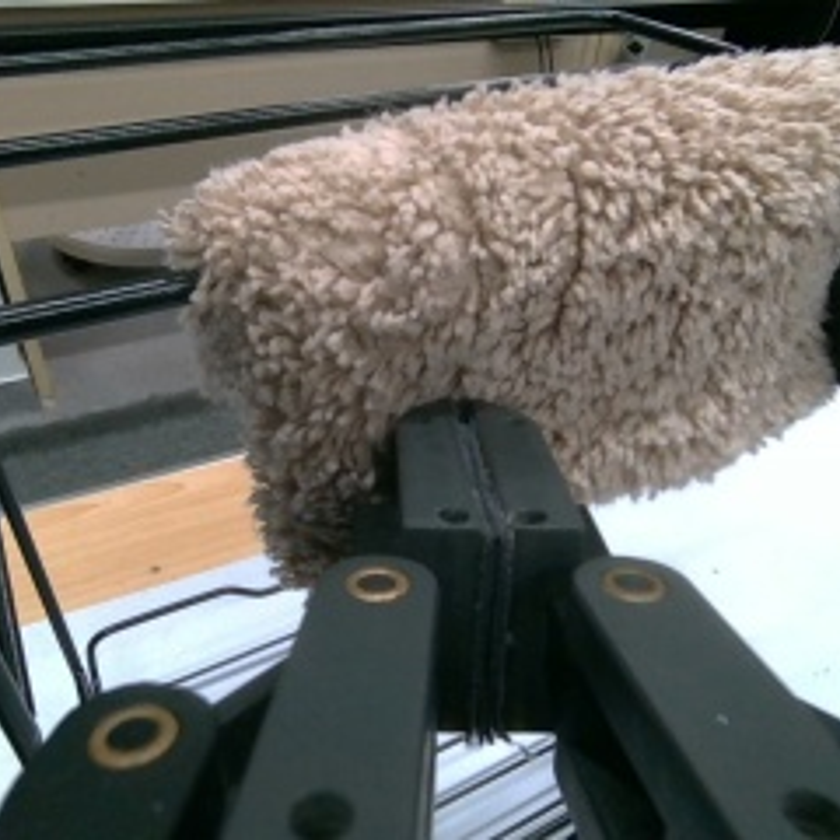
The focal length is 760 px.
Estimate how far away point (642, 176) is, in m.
0.120
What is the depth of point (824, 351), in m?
0.139
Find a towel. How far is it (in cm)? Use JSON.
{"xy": [554, 246], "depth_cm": 11.8}
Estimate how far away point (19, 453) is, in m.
1.309
